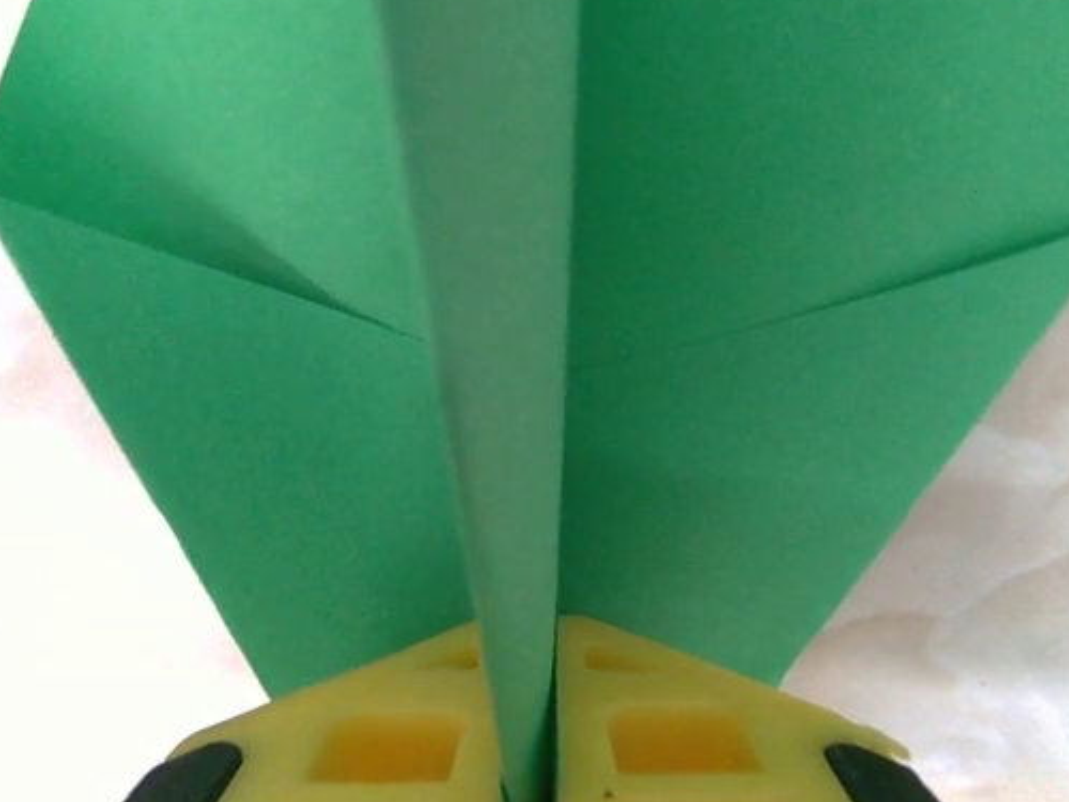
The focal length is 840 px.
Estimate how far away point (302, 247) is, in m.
0.08
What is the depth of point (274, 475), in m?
0.09
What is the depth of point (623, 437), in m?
0.08
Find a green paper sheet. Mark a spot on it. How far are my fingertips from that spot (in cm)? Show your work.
Where the fingertips would meet: pixel (539, 654), depth ≈ 9.3 cm
Green paper sheet: pixel (644, 240), depth ≈ 8.0 cm
Forward = object depth - fingertip depth = 8.0 - 9.3 = -1.3 cm
Right of the fingertips ≈ 1.0 cm
Down from the fingertips ≈ -4.4 cm
Straight-line distance = √(forward² + right² + down²) = √((-1.3)² + 1.0² + (-4.4)²) = 4.7 cm
